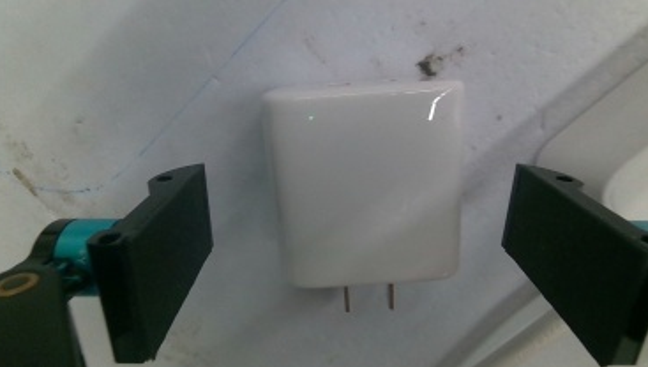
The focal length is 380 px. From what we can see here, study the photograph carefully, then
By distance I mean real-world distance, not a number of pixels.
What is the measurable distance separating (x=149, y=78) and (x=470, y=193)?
0.324ft

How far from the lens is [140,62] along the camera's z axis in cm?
10.5

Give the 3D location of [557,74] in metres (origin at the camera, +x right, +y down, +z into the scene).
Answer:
(0.065, -0.030, 0.106)

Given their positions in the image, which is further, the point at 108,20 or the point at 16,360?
the point at 108,20

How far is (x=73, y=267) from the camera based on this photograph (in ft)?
0.241

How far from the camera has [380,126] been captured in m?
0.084

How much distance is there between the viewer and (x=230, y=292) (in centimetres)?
12.7

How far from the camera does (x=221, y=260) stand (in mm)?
123

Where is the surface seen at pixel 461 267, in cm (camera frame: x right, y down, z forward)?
(4.4, 2.7, 12.3)

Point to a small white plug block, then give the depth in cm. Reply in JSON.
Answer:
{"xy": [364, 182], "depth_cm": 8.8}

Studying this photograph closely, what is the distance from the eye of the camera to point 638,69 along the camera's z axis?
0.343 ft

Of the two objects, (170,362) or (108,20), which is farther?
(170,362)

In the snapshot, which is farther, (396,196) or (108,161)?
(108,161)

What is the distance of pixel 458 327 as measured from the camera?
130 mm

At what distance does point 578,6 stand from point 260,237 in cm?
11.0

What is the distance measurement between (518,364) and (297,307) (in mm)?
80

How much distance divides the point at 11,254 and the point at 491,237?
154 mm

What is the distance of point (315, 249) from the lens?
0.306 feet
